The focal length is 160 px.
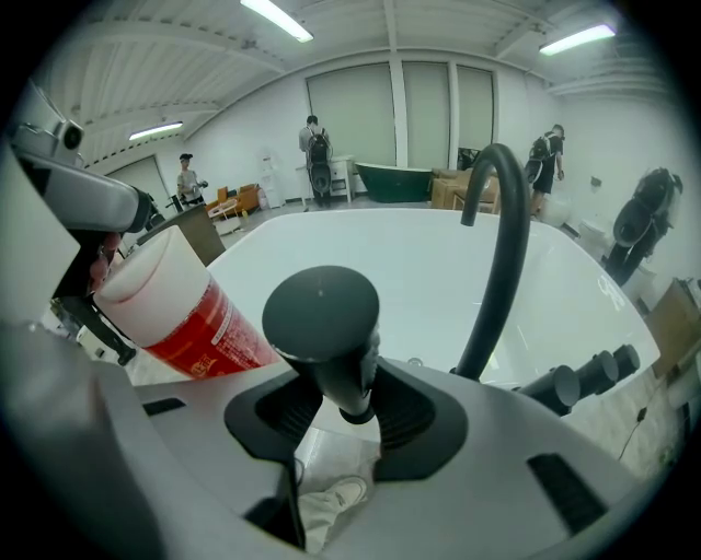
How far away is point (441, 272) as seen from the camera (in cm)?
74.7

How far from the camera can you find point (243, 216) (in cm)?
336.3

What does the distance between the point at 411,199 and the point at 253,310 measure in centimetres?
285.2

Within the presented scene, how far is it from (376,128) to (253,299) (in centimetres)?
348.8

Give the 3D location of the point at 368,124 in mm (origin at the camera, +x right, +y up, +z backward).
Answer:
(337, 2851, -2406)

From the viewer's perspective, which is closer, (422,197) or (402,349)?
(402,349)

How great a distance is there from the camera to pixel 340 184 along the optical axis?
2.792 m

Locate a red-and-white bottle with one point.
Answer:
(181, 311)

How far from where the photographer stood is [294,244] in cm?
82.5

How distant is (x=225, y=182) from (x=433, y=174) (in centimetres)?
509.9

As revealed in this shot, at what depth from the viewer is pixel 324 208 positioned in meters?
2.905

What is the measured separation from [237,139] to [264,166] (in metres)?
1.175

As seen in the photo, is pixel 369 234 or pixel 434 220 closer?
pixel 434 220

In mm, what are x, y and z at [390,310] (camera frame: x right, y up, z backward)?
(212, -167, -859)

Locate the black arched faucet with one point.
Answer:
(498, 253)

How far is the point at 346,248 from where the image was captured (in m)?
0.807

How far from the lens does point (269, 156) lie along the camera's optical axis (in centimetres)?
303.3

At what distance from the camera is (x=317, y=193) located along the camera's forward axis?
2812 millimetres
